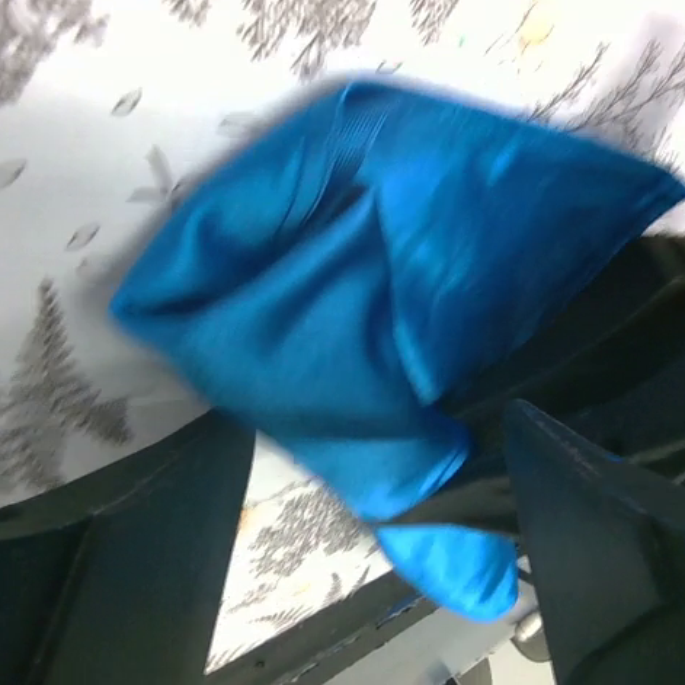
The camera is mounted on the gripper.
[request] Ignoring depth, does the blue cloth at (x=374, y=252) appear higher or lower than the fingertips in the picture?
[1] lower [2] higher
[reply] [2] higher
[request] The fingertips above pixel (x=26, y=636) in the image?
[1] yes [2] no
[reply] [1] yes
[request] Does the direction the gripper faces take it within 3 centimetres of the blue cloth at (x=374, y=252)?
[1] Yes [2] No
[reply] [2] No
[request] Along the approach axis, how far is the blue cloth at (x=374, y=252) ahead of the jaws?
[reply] 1.6 centimetres
